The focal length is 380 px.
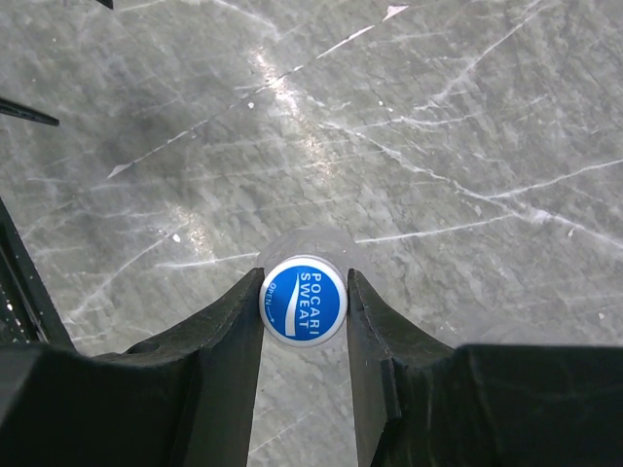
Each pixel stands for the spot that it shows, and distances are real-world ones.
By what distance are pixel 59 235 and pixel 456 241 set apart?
369 mm

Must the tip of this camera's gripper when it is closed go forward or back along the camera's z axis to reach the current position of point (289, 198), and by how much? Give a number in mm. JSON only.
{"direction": "forward", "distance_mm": 202}

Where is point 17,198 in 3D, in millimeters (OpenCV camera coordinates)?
(-290, -31, 364)

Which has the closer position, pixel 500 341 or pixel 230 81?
pixel 500 341

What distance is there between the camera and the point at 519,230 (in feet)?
1.117

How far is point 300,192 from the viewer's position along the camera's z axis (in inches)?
13.83

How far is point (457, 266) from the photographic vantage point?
34.1 centimetres

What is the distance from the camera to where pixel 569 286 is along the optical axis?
0.335 m

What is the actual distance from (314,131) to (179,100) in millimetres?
133

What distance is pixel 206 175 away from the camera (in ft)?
1.169

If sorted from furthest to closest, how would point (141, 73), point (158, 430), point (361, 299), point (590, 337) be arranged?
point (141, 73) → point (590, 337) → point (361, 299) → point (158, 430)

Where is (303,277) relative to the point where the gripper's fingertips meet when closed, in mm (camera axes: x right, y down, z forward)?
(0, -2, -15)

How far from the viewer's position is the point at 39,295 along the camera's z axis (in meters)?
0.361

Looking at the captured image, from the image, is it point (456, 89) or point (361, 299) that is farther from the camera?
point (456, 89)

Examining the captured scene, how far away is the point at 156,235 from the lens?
0.355 meters

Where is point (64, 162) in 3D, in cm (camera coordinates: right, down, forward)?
(-24.4, -6.6, 36.4)

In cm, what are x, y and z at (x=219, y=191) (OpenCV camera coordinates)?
(-9.2, -3.7, 35.5)

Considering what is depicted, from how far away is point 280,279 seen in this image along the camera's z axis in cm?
13.5

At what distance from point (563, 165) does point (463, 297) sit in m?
0.149

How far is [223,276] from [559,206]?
30.9 centimetres

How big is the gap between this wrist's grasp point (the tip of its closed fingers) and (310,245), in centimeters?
19.8

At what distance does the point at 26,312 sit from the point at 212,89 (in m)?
0.276

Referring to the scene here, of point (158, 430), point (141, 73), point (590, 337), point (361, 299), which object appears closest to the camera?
point (158, 430)

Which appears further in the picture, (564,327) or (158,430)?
(564,327)

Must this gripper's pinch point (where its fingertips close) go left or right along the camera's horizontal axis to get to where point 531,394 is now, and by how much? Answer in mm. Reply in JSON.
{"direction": "right", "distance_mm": 22}

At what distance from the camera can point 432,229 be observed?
34.4 centimetres

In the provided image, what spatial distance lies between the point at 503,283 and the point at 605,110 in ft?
0.602
